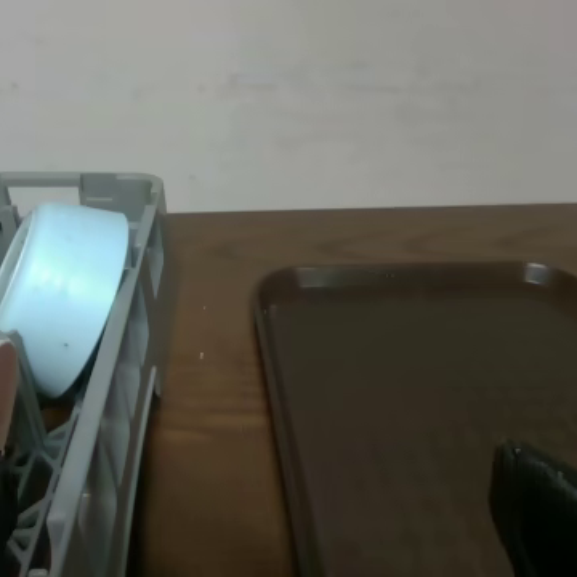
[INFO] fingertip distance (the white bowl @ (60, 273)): 20 centimeters
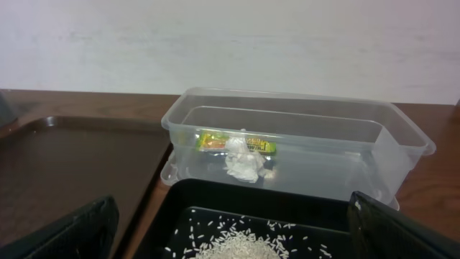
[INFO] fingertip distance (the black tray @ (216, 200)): 20 centimeters
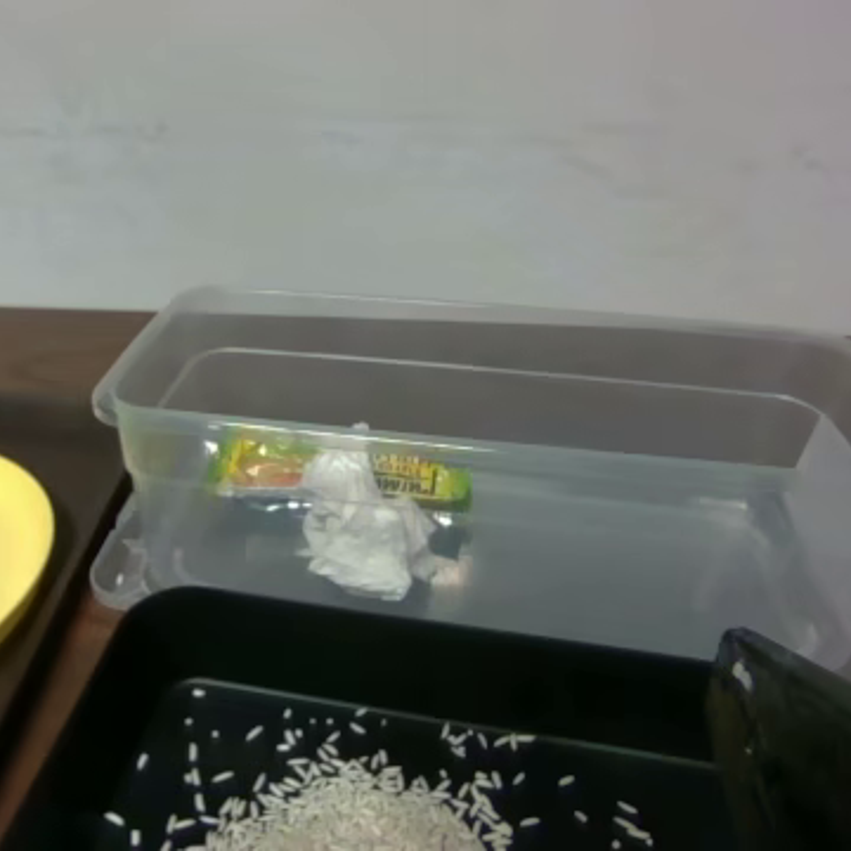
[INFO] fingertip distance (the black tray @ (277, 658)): 20 centimeters
